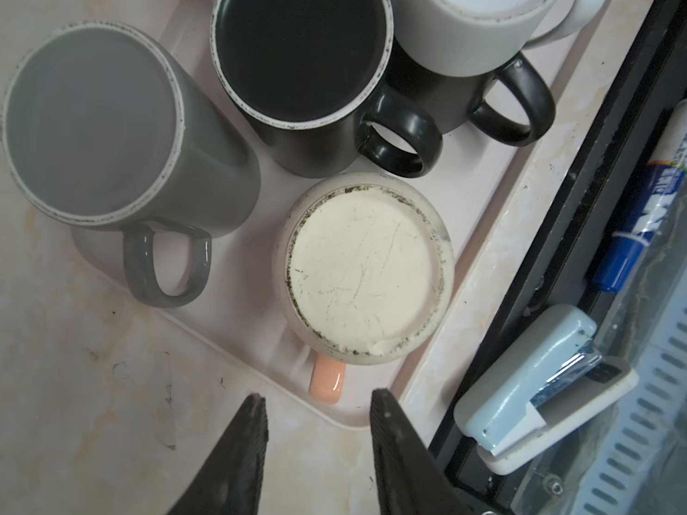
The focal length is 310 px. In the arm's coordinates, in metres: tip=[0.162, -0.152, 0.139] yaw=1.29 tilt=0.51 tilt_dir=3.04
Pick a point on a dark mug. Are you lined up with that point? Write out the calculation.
Dark mug: at (450, 97)
Spot straight below the gripper: (323, 362)
Error right in the picture: about 0.070 m
Error up in the picture: about 0.126 m
Picture right, in the arm's axes = (cos(yaw), sin(yaw)) = (cos(1.29), sin(1.29)) = (0.277, 0.961)
Picture up, in the arm's axes = (-sin(yaw), cos(yaw)) = (-0.961, 0.277)
Move = error right * picture right + error up * picture up = 0.070 * (0.277, 0.961) + 0.126 * (-0.961, 0.277) = (-0.102, 0.102) m
New position = tip + move = (0.162, -0.152) + (-0.102, 0.102) = (0.060, -0.050) m
Length of the move = sqrt((-0.102)^2 + 0.102^2) = 0.144 m
Lined up (within 0.02 m)? 0.144 >= 0.02, so no
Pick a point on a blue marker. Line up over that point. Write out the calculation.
Blue marker: at (668, 161)
Spot straight below the gripper: (323, 362)
Error right in the picture: about 0.220 m
Error up in the picture: about 0.099 m
Picture right, in the arm's axes = (cos(yaw), sin(yaw)) = (cos(1.29), sin(1.29)) = (0.277, 0.961)
Picture up, in the arm's axes = (-sin(yaw), cos(yaw)) = (-0.961, 0.277)
Move = error right * picture right + error up * picture up = 0.220 * (0.277, 0.961) + 0.099 * (-0.961, 0.277) = (-0.034, 0.239) m
New position = tip + move = (0.162, -0.152) + (-0.034, 0.239) = (0.128, 0.087) m
Length of the move = sqrt((-0.034)^2 + 0.239^2) = 0.241 m
Already lined up (within 0.02 m)? 0.241 >= 0.02, so no
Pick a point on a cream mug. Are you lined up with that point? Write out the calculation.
Cream mug: at (465, 19)
Spot straight below the gripper: (323, 362)
Error right in the picture: about 0.060 m
Error up in the picture: about 0.134 m
Picture right, in the arm's axes = (cos(yaw), sin(yaw)) = (cos(1.29), sin(1.29)) = (0.277, 0.961)
Picture up, in the arm's axes = (-sin(yaw), cos(yaw)) = (-0.961, 0.277)
Move = error right * picture right + error up * picture up = 0.060 * (0.277, 0.961) + 0.134 * (-0.961, 0.277) = (-0.112, 0.095) m
New position = tip + move = (0.162, -0.152) + (-0.112, 0.095) = (0.050, -0.057) m
Length of the move = sqrt((-0.112)^2 + 0.095^2) = 0.147 m
Lined up (within 0.02 m)? 0.147 >= 0.02, so no
